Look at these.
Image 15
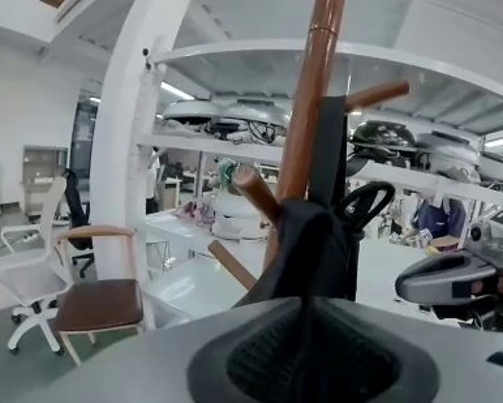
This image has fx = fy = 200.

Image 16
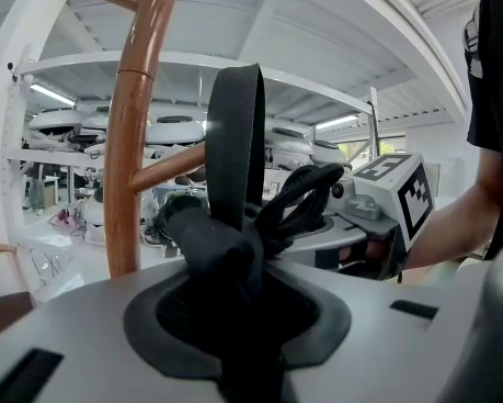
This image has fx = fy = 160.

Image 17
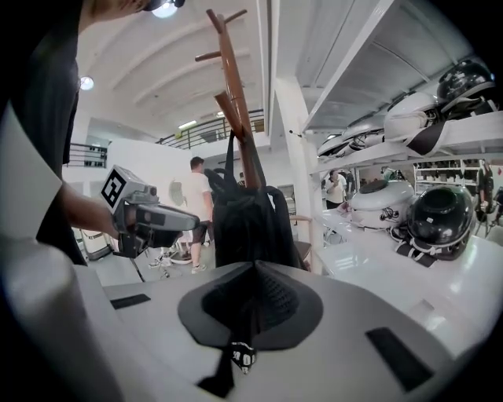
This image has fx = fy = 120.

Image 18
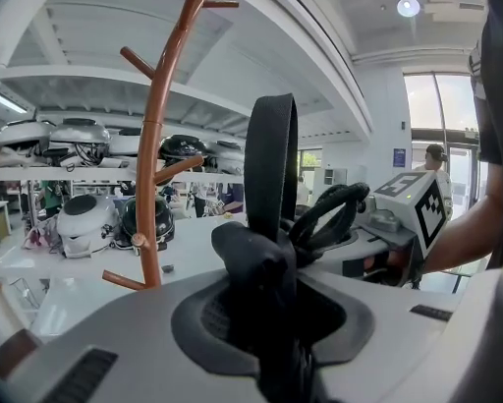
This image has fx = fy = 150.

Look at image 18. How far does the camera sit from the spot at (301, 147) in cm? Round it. I'd say 482cm.
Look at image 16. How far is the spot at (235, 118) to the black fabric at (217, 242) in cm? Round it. Best guess: 7cm.
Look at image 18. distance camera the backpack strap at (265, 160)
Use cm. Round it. Looks like 9cm.
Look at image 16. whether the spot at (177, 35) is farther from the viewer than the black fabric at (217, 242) yes
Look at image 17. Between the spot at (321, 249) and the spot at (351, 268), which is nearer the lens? The spot at (351, 268) is nearer.
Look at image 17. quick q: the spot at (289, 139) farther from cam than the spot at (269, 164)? no
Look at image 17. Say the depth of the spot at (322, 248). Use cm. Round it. Estimated at 124cm.
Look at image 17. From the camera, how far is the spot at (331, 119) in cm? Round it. Maybe 84cm.
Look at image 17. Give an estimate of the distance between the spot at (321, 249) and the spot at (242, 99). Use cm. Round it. They're about 153cm apart.
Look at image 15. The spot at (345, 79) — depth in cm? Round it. About 80cm from the camera.
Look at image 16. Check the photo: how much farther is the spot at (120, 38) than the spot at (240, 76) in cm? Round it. 101cm more distance.
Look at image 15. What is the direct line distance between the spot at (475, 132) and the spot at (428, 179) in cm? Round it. Looks like 104cm.
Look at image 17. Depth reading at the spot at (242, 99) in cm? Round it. Its depth is about 21cm.
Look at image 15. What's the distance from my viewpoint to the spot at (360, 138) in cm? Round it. About 73cm from the camera.
